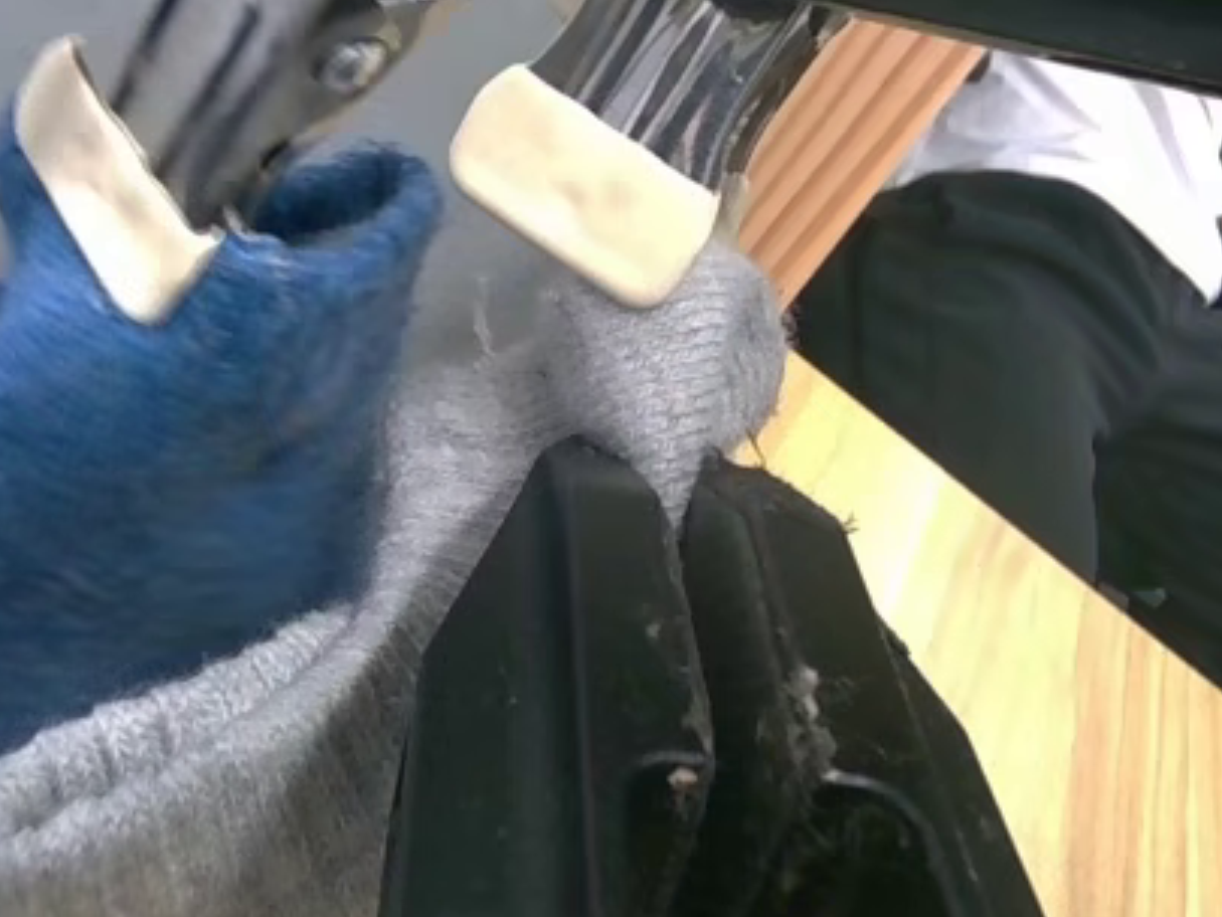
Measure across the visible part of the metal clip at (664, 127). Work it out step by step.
Actual size ≈ 1.8 cm
Edge pixels: (534, 63), (745, 168)
Apparent size = √((745 - 534)² + (168 - 63)²) = 236 px
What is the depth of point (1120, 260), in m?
0.881
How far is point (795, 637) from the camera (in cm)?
7.0
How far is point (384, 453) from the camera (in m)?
0.095
